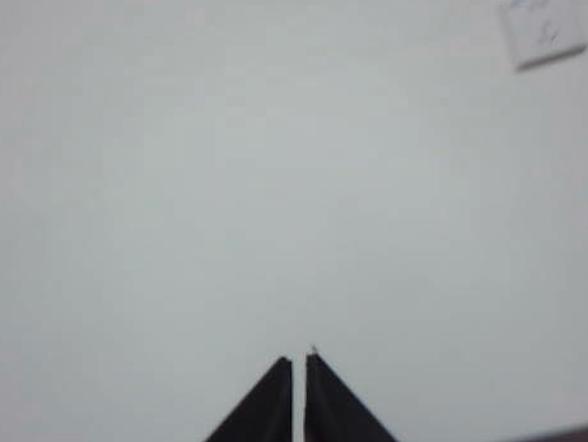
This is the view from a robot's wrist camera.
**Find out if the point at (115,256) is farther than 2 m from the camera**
Nope

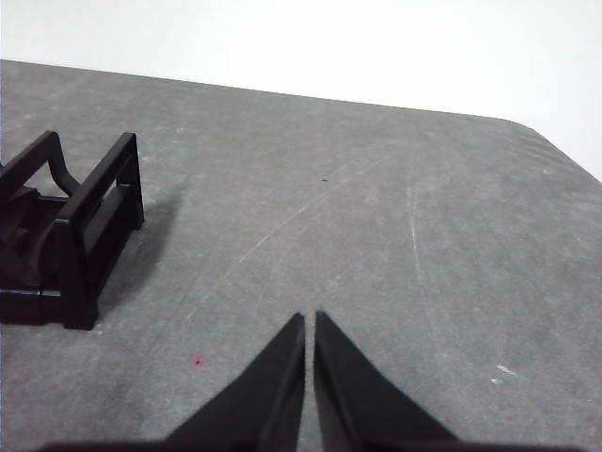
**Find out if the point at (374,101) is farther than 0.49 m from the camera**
Yep

